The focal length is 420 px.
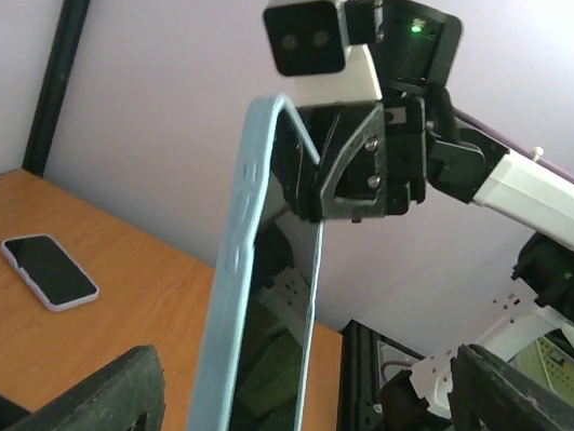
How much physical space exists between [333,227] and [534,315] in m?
0.418

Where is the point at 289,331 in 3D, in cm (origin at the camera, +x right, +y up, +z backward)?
(0.1, -4.6, -16.7)

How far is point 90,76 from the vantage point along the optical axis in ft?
2.597

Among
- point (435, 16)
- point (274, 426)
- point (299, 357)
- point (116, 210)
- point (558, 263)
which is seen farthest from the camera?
point (116, 210)

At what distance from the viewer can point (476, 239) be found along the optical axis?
31.21 inches

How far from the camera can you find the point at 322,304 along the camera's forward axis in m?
0.886

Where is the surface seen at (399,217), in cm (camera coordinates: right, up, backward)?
(21.4, -0.4, -79.7)

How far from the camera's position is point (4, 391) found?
46.5 cm

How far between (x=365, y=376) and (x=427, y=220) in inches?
12.14

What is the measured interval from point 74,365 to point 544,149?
791 mm

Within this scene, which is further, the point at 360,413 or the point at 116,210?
the point at 116,210

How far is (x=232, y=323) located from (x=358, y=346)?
0.750 m

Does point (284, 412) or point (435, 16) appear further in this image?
point (435, 16)

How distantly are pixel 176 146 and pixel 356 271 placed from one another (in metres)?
0.430

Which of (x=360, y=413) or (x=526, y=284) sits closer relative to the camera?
(x=526, y=284)

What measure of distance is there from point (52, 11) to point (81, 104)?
0.164 metres

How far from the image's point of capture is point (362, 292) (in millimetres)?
866

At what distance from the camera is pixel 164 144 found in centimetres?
81.7

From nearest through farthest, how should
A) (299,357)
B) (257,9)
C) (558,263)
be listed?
(299,357) → (558,263) → (257,9)

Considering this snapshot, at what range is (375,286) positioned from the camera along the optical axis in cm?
85.9

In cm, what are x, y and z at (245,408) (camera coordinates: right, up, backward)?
(-1.3, -6.0, -13.0)

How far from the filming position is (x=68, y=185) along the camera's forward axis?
87.7cm

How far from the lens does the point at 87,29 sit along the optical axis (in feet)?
2.496
